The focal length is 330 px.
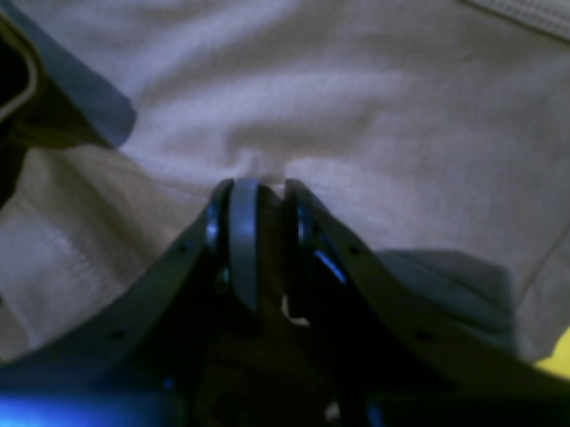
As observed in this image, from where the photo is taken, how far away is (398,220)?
111 mm

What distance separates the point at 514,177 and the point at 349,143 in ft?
0.171

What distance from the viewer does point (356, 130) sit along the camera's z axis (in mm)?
111

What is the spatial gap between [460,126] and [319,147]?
4.5 cm

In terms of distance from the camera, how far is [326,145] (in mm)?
112

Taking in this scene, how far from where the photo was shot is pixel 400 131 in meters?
0.109

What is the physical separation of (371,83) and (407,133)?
0.020m

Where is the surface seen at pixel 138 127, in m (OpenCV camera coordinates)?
(-0.054, -0.032, 0.117)

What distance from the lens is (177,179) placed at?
0.381 feet

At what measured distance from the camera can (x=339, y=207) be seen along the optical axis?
112 millimetres

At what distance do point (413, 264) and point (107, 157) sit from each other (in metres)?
0.116

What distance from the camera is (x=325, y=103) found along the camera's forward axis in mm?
109

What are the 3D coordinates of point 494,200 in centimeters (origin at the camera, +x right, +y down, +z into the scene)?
(6.6, -0.4, 10.7)

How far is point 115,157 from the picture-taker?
0.388 ft

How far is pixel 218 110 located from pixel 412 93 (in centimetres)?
6.4

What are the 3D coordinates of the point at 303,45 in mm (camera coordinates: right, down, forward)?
(6, -55, 107)

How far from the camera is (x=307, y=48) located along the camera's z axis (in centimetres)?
10.8

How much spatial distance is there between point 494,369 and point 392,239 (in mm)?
61
